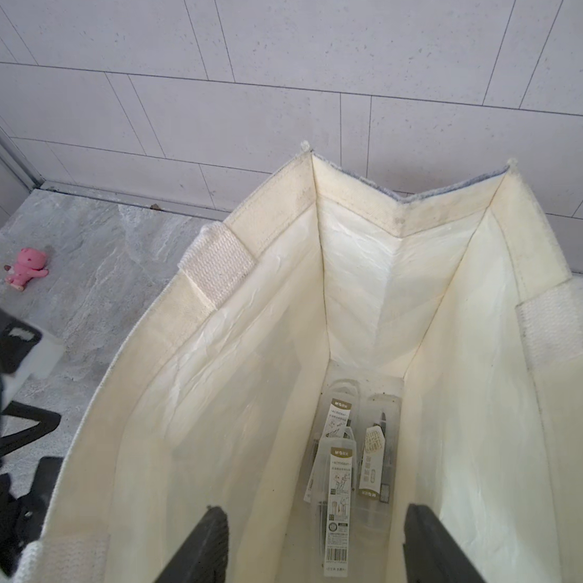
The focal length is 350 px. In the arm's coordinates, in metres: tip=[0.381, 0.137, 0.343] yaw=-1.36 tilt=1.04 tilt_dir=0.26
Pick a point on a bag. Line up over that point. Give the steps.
Bag: at (426, 290)
Spot straight below the gripper: (344, 552)
Gap right in the image ≈ 0.077 m
Gap up in the image ≈ 0.172 m
Image right, in the arm's axes = (cos(yaw), sin(yaw)) = (cos(-1.36), sin(-1.36)) = (0.209, -0.978)
Image up, in the arm's axes = (-sin(yaw), cos(yaw)) = (0.978, 0.209)
Move = gap right · image right + gap up · image up = 0.077 · (0.209, -0.978) + 0.172 · (0.978, 0.209) = (0.184, -0.039) m
Target = tip + move = (0.381, 0.137) + (0.184, -0.039) = (0.565, 0.098) m
Distance to move = √(0.184² + (-0.039)²) = 0.188 m
Lined up before moving (within 0.02 m)? 0.188 ≥ 0.02, so no
